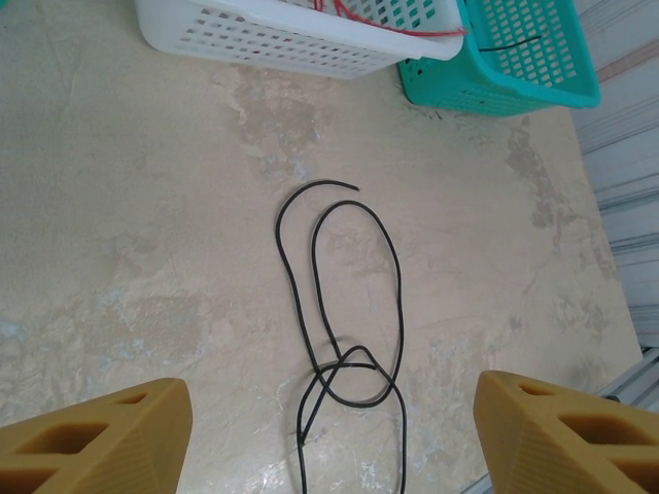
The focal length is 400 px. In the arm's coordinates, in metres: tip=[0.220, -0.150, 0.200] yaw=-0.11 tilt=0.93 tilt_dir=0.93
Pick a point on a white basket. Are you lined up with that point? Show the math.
White basket: at (271, 21)
Going straight down, the gripper lands at: (154, 378)
Error right in the picture ≈ 0.013 m
Error up in the picture ≈ 0.191 m
Picture right, in the arm's axes = (cos(yaw), sin(yaw)) = (cos(-0.11), sin(-0.11)) = (0.994, -0.110)
Picture up, in the arm's axes = (-sin(yaw), cos(yaw)) = (0.110, 0.994)
Move = error right · picture right + error up · picture up = 0.013 · (0.994, -0.110) + 0.191 · (0.110, 0.994) = (0.034, 0.188) m
New position = tip + move = (0.220, -0.150) + (0.034, 0.188) = (0.254, 0.038) m
Length of the move = √(0.034² + 0.188²) = 0.191 m
Lined up (within 0.02 m)? 0.191 ≥ 0.02, so no
